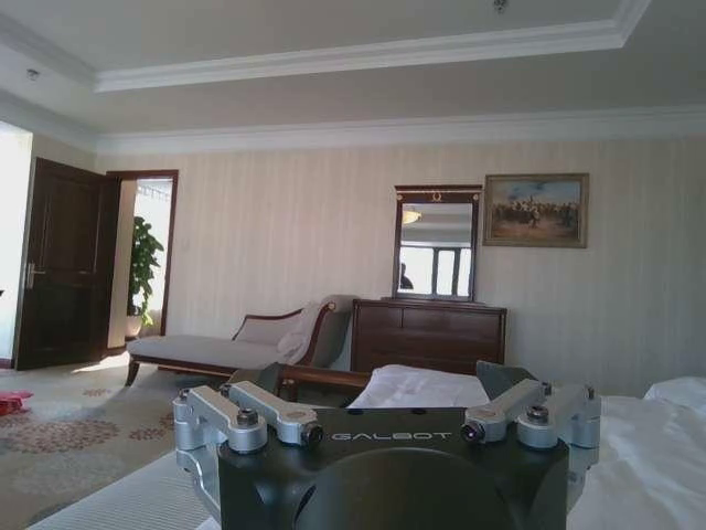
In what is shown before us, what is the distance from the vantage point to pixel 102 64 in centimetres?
338.4

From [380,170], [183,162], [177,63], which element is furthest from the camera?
[183,162]

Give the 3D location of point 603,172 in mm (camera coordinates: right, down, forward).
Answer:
(1980, -773, 3428)

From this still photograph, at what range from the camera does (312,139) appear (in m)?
4.110

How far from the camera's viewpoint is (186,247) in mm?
4399

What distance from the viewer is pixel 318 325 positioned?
3.210 m

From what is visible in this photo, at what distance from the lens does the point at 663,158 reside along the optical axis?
130.70 inches

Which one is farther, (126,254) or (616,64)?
(126,254)

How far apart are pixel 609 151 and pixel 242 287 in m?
3.392

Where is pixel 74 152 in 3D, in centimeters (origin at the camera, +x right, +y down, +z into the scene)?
(-291.5, -122.0, 449.0)

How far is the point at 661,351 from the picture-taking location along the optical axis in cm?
323.7

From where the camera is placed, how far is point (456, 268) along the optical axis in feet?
12.001

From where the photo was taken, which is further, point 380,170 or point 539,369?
point 380,170

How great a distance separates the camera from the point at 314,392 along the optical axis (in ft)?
11.998

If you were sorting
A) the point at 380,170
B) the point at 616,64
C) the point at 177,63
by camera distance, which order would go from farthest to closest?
the point at 380,170
the point at 177,63
the point at 616,64

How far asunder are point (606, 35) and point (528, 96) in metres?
0.723

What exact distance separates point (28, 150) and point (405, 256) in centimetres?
364.5

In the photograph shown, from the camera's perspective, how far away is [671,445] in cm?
97.9

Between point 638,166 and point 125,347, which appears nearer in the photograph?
point 638,166

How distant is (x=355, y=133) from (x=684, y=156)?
8.639 feet

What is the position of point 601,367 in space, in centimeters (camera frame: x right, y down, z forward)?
(191.2, 75.0, 334.0)

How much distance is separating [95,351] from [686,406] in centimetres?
495.2

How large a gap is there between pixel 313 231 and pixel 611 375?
8.962 ft
